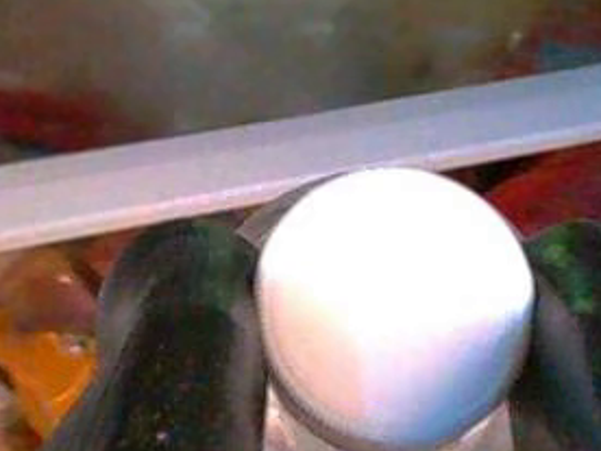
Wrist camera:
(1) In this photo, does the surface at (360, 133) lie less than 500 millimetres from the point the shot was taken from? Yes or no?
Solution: yes
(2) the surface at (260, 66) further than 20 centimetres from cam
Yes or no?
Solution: yes
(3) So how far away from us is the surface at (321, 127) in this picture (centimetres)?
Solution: Estimated at 32.8 centimetres.
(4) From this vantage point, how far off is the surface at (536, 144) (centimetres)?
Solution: Looks like 32.9 centimetres.
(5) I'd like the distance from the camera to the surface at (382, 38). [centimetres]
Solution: That's 45.7 centimetres.
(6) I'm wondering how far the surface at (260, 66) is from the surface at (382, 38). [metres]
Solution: Estimated: 0.065 metres.
